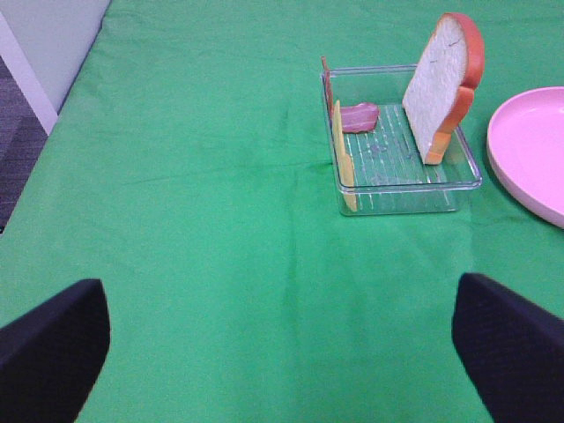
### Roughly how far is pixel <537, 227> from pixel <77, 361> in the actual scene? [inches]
17.2

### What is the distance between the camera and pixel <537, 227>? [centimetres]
42.4

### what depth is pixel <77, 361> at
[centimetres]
10.4

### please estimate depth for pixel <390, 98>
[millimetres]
547

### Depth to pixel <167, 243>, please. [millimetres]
424

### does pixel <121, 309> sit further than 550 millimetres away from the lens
no

